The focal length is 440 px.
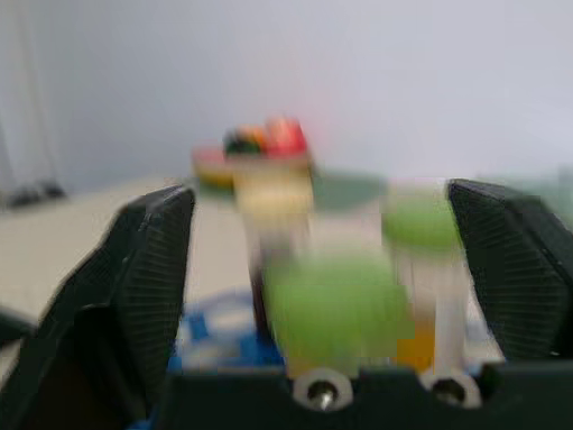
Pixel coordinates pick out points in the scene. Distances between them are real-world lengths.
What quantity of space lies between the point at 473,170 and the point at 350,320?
1.747 ft

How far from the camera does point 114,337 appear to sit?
64 millimetres

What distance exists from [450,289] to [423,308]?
0.012 meters

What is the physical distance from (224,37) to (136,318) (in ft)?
2.597

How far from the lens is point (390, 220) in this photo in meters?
0.148

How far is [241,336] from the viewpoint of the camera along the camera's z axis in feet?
0.711

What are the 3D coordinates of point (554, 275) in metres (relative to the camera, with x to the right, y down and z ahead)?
(0.039, 0.009, 0.064)

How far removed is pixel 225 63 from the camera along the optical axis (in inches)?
31.17

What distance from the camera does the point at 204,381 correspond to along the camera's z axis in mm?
53

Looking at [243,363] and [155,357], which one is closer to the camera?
[155,357]

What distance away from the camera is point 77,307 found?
0.061 m

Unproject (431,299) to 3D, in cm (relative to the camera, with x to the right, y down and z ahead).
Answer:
(4.7, 2.7, 14.6)

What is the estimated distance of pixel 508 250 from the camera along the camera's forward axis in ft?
0.250

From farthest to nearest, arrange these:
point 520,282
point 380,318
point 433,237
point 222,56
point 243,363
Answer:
point 222,56 > point 243,363 > point 433,237 > point 380,318 > point 520,282

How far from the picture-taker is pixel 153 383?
0.071m

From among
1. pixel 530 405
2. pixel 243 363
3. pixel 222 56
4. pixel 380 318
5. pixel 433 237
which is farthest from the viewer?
pixel 222 56

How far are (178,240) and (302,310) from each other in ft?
0.101

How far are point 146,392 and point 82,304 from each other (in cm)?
1.9

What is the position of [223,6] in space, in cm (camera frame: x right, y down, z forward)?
(-11.1, -36.9, 76.3)

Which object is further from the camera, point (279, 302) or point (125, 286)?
point (279, 302)

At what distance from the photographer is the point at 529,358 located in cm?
7.3
